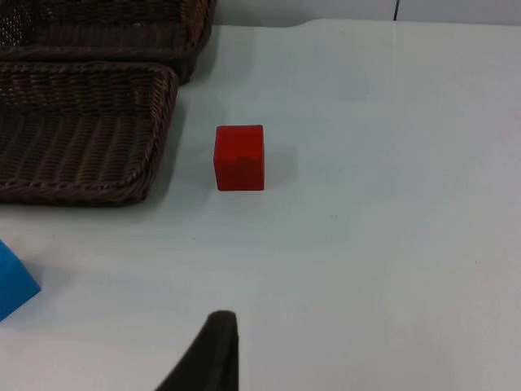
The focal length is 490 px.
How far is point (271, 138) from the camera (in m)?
0.570
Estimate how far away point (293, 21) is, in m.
0.740
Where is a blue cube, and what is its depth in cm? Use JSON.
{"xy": [19, 287], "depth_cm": 43.0}
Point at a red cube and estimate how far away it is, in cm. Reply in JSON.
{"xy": [239, 144], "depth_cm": 49.3}
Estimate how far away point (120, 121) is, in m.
0.577
